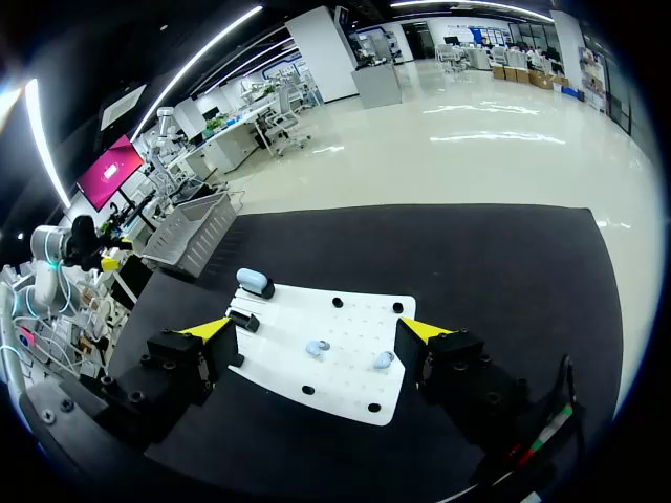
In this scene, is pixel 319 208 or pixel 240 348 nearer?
pixel 240 348

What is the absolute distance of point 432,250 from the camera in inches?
11.41

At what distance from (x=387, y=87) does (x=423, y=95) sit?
2.302ft

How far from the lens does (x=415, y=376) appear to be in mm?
80

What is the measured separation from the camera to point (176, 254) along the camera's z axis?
62.6cm

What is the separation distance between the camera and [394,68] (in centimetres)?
308.5

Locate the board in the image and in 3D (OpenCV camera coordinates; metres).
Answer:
(347, 314), at (0.032, 0.090, 0.275)

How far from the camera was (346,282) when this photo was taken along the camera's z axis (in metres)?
0.313

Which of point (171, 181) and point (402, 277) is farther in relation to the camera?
point (171, 181)

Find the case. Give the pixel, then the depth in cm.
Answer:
[253,280], 31.6 cm

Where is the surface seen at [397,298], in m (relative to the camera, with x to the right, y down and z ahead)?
(0.094, 0.067, 0.263)

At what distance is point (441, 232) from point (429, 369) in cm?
28.0

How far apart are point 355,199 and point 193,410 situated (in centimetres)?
172.3

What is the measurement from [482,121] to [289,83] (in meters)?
4.225

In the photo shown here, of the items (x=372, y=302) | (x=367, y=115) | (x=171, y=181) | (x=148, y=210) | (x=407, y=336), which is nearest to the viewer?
(x=407, y=336)

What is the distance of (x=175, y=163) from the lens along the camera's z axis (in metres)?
3.399

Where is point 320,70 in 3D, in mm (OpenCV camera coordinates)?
(-58, -3869, 3814)

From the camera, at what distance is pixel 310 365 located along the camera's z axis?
245 mm

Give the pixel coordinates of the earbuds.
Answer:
[315,349]

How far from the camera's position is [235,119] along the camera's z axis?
3.484 metres
